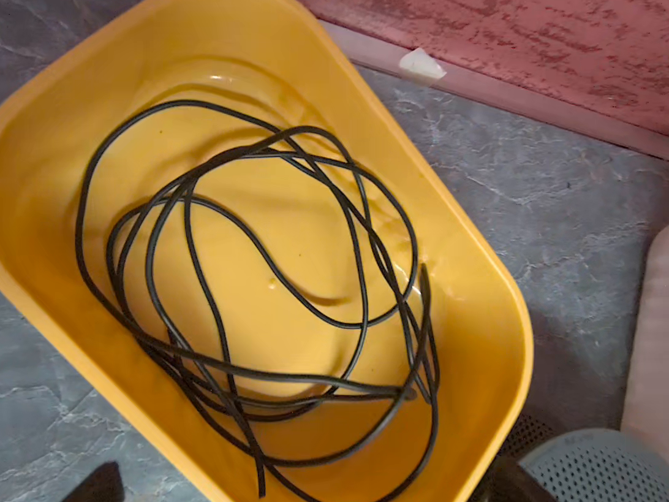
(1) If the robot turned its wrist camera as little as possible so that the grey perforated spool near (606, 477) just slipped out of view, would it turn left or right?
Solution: left
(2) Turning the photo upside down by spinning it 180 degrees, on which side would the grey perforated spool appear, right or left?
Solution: left
